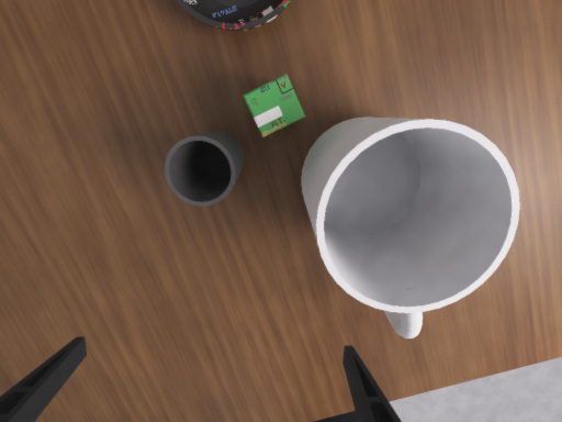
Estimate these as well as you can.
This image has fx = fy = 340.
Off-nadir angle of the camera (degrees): 16°
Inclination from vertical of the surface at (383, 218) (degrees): 90°
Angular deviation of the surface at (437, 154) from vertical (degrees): 0°
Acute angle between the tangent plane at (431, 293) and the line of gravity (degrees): 0°
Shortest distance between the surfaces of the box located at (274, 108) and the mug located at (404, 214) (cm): 1.9 cm
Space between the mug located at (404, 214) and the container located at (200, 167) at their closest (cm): 3.8 cm
